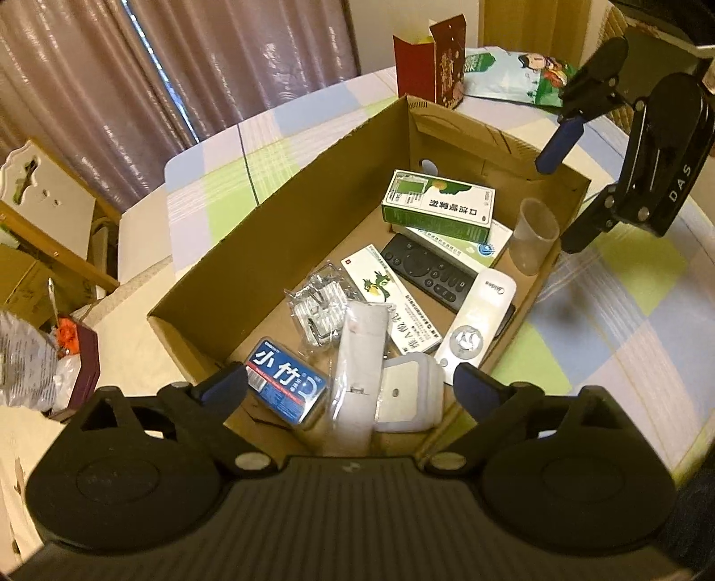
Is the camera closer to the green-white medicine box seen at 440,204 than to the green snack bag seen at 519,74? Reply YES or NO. YES
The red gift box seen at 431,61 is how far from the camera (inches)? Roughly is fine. about 15in
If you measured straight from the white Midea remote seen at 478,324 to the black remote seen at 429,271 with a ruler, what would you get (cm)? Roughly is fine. about 8cm
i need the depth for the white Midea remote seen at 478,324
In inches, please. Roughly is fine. about 11in
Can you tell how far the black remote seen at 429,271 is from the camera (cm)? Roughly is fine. about 34cm
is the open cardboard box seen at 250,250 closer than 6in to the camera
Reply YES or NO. NO
